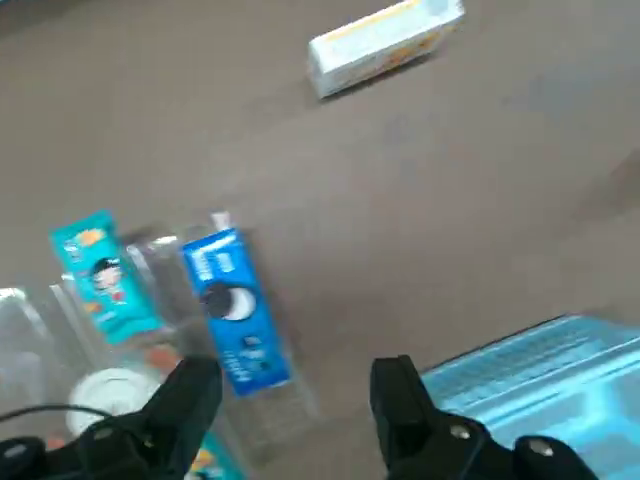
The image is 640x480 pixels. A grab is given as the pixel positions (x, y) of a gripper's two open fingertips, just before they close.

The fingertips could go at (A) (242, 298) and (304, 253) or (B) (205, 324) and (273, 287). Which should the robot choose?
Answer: B

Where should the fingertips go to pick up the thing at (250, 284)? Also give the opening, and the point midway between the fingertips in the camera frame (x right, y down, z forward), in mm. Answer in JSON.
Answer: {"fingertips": [[205, 320], [275, 295]], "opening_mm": 85, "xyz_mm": [-94, 72, 441]}

